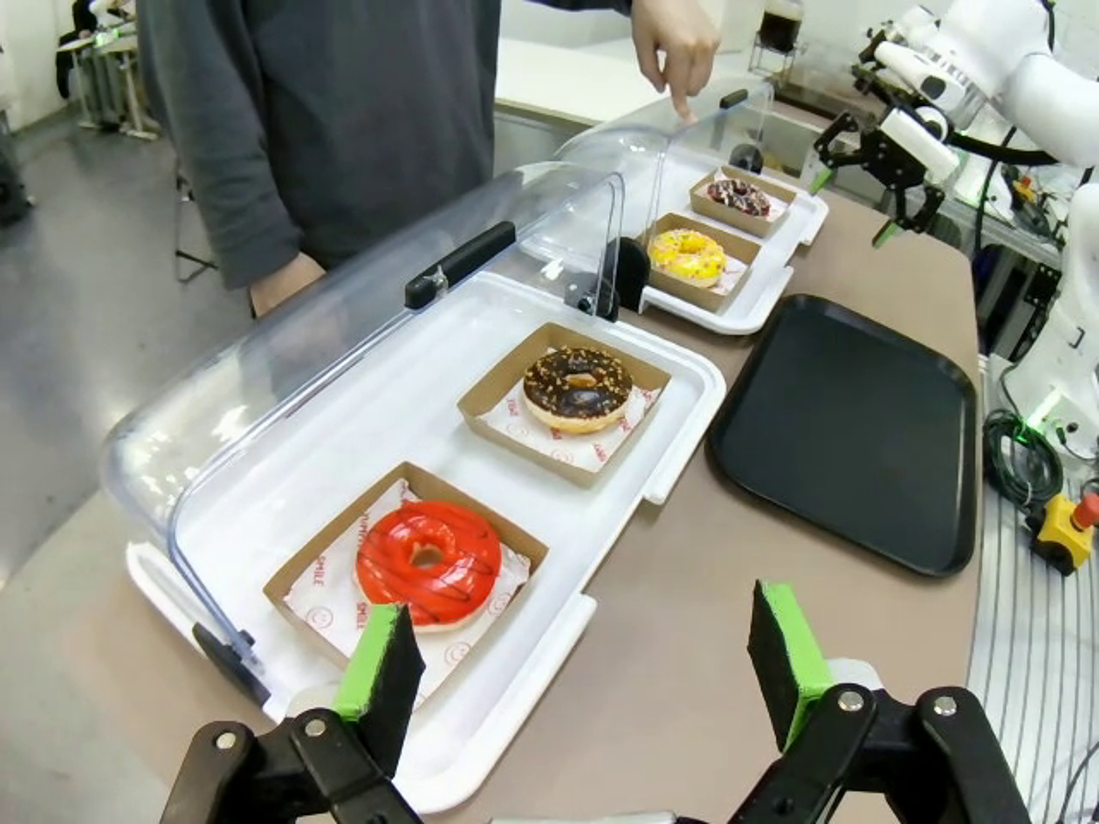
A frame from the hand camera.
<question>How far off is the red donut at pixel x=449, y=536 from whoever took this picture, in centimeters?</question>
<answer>about 40.0 cm</answer>
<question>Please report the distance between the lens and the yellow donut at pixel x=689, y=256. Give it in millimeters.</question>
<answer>about 693 mm</answer>
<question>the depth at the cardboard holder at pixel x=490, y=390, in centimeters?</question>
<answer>about 52.2 cm</answer>
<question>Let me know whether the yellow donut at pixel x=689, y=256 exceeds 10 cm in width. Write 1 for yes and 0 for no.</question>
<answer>0</answer>
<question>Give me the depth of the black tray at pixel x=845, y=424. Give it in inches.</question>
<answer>about 22.3 in</answer>
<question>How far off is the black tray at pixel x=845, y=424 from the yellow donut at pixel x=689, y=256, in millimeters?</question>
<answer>about 265 mm</answer>
